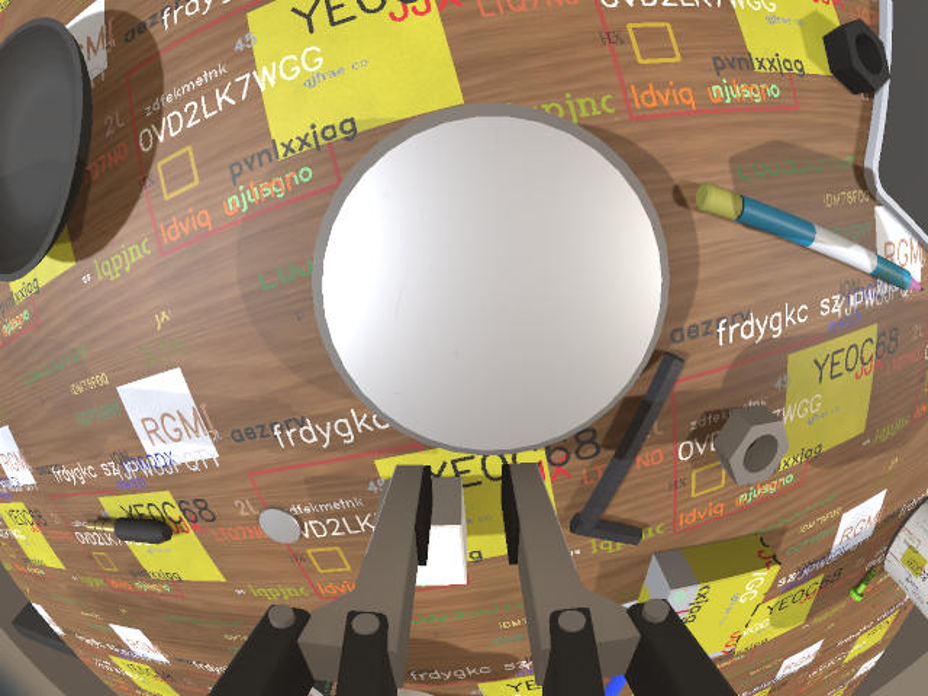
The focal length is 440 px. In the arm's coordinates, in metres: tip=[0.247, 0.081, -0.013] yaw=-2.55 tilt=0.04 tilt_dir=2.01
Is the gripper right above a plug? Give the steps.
Plug: pixel (134, 529)
Going straight down, the gripper lands at: (466, 437)
Gap right in the picture: about -0.154 m
Gap up in the picture: about -0.050 m
Picture right, in the arm's axes = (cos(yaw), sin(yaw)) = (cos(-2.55), sin(-2.55)) = (-0.830, -0.558)
Picture up, in the arm's axes = (-sin(yaw), cos(yaw)) = (0.558, -0.830)
Move = gap right * picture right + gap up * picture up = -0.154 * (-0.830, -0.558) + (-0.050) * (0.558, -0.830) = (0.100, 0.127) m
Goal = tip + move = (0.247, 0.081) + (0.100, 0.127) = (0.347, 0.208) m
Length of the move = sqrt(0.100^2 + 0.127^2) = 0.162 m
Lined up (within 0.02 m)? 0.162 >= 0.02, so no
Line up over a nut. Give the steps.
Nut: pixel (760, 453)
Going straight down, the gripper lands at: (466, 437)
Gap right in the picture: about 0.114 m
Gap up in the picture: about -0.012 m
Picture right, in the arm's axes = (cos(yaw), sin(yaw)) = (cos(-2.55), sin(-2.55)) = (-0.830, -0.558)
Picture up, in the arm's axes = (-sin(yaw), cos(yaw)) = (0.558, -0.830)
Move = gap right * picture right + gap up * picture up = 0.114 * (-0.830, -0.558) + (-0.012) * (0.558, -0.830) = (-0.101, -0.054) m
Goal = tip + move = (0.247, 0.081) + (-0.101, -0.054) = (0.146, 0.027) m
Length of the move = sqrt((-0.101)^2 + (-0.054)^2) = 0.115 m
Lined up already (within 0.02 m)? 0.115 >= 0.02, so no
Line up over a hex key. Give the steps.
Hex key: pixel (624, 460)
Going straight down, the gripper lands at: (466, 437)
Gap right in the picture: about 0.053 m
Gap up in the picture: about -0.007 m
Picture right, in the arm's axes = (cos(yaw), sin(yaw)) = (cos(-2.55), sin(-2.55)) = (-0.830, -0.558)
Picture up, in the arm's axes = (-sin(yaw), cos(yaw)) = (0.558, -0.830)
Move = gap right * picture right + gap up * picture up = 0.053 * (-0.830, -0.558) + (-0.007) * (0.558, -0.830) = (-0.048, -0.024) m
Goal = tip + move = (0.247, 0.081) + (-0.048, -0.024) = (0.199, 0.057) m
Length of the move = sqrt((-0.048)^2 + (-0.024)^2) = 0.054 m
Lined up already (within 0.02 m)? 0.054 >= 0.02, so no
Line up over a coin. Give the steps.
Coin: pixel (280, 525)
Going straight down, the gripper lands at: (466, 437)
Gap right in the picture: about -0.075 m
Gap up in the picture: about -0.041 m
Picture right, in the arm's axes = (cos(yaw), sin(yaw)) = (cos(-2.55), sin(-2.55)) = (-0.830, -0.558)
Picture up, in the arm's axes = (-sin(yaw), cos(yaw)) = (0.558, -0.830)
Move = gap right * picture right + gap up * picture up = -0.075 * (-0.830, -0.558) + (-0.041) * (0.558, -0.830) = (0.039, 0.076) m
Goal = tip + move = (0.247, 0.081) + (0.039, 0.076) = (0.286, 0.157) m
Length of the move = sqrt(0.039^2 + 0.076^2) = 0.085 m
Lined up already (within 0.02 m)? 0.085 >= 0.02, so no
